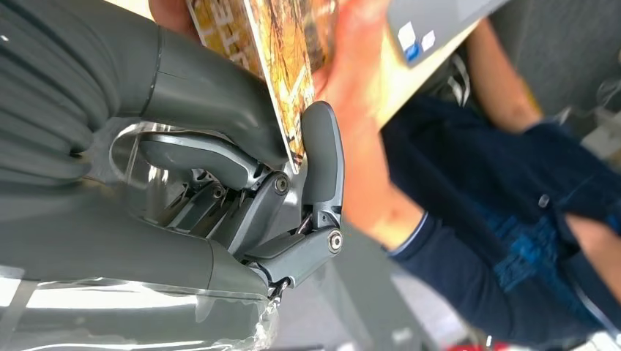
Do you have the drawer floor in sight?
No.
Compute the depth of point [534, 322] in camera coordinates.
Roughly 38.7 centimetres from the viewpoint.
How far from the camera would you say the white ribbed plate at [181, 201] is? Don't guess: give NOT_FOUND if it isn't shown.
NOT_FOUND
